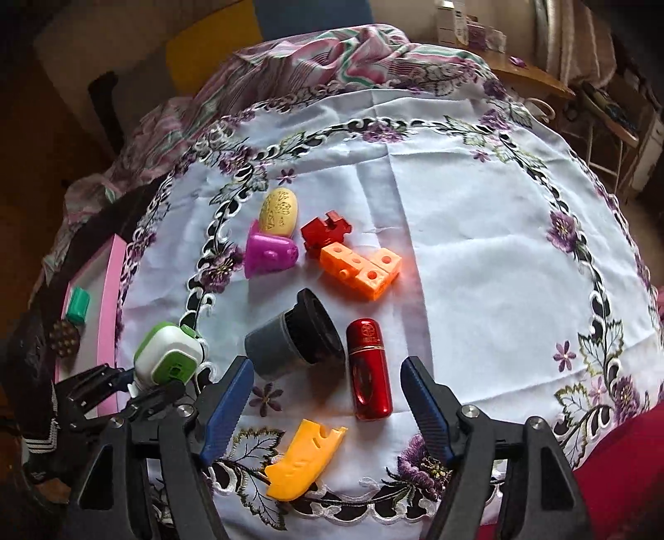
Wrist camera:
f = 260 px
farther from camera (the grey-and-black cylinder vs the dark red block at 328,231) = the dark red block
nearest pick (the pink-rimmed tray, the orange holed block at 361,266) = the orange holed block
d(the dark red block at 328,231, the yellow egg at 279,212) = 6.0 centimeters
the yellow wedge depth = 13.6 centimeters
